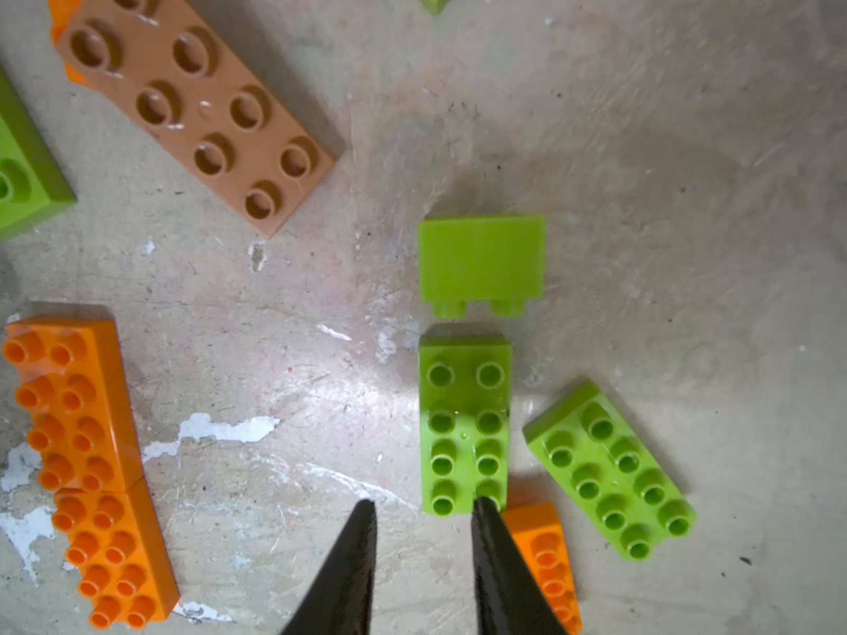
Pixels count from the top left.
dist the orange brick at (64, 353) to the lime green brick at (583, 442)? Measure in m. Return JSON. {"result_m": 0.185}
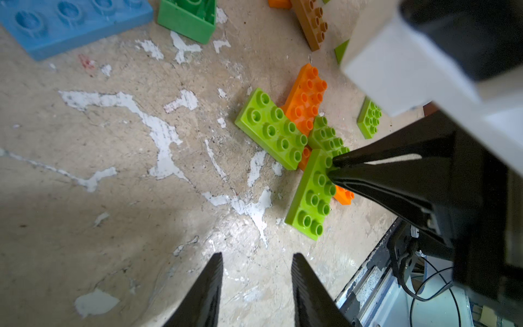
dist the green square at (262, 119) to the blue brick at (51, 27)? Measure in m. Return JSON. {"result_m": 0.115}
